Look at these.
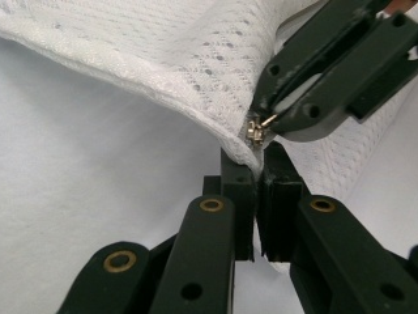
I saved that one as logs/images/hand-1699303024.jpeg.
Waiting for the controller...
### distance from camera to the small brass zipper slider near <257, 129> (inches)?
Somewhere near 3.0 inches.

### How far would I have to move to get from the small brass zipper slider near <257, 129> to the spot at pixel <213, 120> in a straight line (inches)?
My estimate is 0.5 inches.

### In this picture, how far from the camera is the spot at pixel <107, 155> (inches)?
Approximately 4.6 inches.

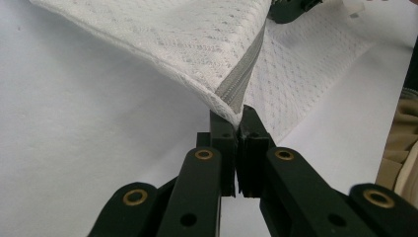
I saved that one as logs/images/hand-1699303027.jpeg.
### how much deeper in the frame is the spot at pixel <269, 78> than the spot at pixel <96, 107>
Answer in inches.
Roughly 1.9 inches.

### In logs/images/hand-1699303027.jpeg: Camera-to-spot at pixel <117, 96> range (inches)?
Roughly 4.8 inches from the viewpoint.

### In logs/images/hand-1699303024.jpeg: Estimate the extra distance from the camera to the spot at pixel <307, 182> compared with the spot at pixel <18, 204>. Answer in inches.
1.3 inches.

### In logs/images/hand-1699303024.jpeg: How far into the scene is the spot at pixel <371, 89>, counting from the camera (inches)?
I'd say 2.8 inches.

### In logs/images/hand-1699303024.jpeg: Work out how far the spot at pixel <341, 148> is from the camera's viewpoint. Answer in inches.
Roughly 6.0 inches from the viewpoint.

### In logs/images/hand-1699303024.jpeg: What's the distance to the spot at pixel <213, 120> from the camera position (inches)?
About 2.9 inches.

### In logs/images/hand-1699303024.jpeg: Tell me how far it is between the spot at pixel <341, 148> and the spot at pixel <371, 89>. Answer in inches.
I get 3.4 inches.

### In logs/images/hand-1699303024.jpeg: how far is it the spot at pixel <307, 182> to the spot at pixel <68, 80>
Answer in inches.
Roughly 4.6 inches in a straight line.

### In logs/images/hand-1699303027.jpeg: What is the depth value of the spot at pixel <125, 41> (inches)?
Estimated at 4.0 inches.

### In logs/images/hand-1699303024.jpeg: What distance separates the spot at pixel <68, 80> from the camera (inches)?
4.7 inches from the camera.

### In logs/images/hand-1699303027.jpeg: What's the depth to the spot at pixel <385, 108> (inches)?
8.9 inches.

